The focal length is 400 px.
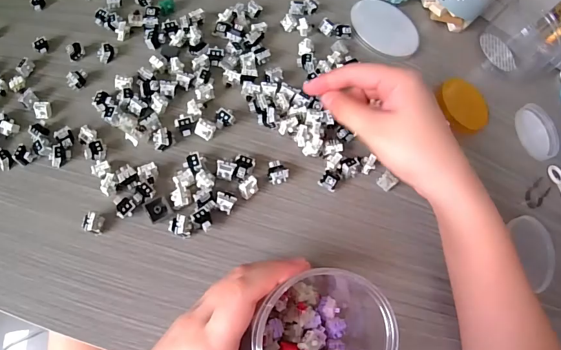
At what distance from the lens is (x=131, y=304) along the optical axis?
26.7 cm

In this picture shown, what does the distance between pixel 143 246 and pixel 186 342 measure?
3.76 inches

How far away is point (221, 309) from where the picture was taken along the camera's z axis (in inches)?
8.41

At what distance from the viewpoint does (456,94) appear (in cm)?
39.2

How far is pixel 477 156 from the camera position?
394 millimetres

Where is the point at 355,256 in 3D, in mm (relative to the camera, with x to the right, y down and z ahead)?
(62, 66, 320)

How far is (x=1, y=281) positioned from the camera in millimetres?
250

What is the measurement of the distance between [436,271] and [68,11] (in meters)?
0.44

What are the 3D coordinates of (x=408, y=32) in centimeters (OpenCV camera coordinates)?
(14.3, -16.4, 41.2)

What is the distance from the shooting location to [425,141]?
26.4cm

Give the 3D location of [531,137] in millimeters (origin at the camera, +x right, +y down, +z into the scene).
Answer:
(312, -59, 424)

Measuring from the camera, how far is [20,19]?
33.0 centimetres

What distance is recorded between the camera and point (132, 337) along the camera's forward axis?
0.26 m

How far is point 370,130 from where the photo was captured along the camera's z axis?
0.28m
